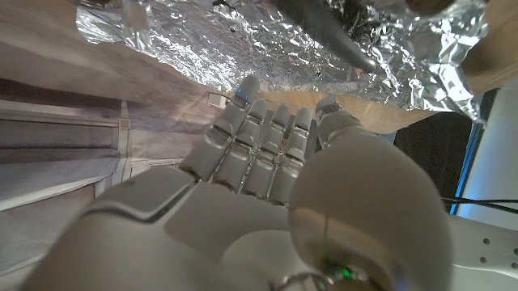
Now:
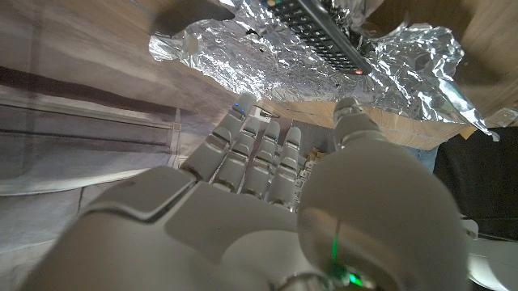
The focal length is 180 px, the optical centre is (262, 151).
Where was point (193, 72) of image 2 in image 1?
[143, 57]
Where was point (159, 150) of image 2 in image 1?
[102, 155]
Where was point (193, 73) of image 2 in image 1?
[141, 57]
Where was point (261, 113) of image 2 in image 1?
[227, 103]
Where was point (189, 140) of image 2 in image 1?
[143, 138]
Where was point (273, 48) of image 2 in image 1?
[248, 27]
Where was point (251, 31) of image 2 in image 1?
[220, 1]
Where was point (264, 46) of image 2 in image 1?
[236, 24]
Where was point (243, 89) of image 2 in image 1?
[210, 79]
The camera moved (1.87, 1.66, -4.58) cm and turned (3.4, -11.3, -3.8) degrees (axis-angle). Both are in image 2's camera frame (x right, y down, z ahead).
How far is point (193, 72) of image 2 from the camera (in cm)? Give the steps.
Same point in image 1: (143, 57)
Lens distortion: small, but non-square pixels can throw off triangulation
Depth by eye ≈ 61.7 cm
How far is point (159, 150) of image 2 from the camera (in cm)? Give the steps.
Same point in image 1: (102, 155)
Lens distortion: small
Corrected for the turn = (102, 155) rotated by (-3.4, 11.3, 3.8) degrees = (156, 156)
Parallax in y = 156 − 150 = 6 px, too small to triangulate
Depth by eye ≈ 58.6 cm
